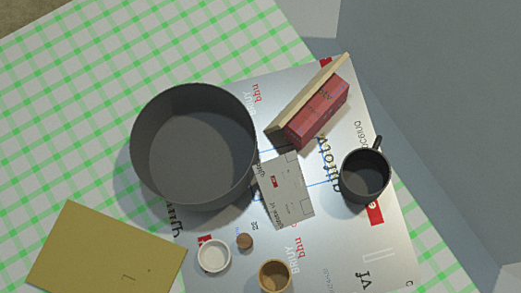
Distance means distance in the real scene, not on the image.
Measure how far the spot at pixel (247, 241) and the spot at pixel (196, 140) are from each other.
0.193 m.
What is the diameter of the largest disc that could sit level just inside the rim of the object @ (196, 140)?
0.186 m.
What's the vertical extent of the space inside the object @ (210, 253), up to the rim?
0.018 m.
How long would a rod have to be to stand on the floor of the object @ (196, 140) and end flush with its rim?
0.086 m.
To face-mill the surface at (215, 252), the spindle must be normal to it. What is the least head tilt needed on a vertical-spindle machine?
0 degrees.
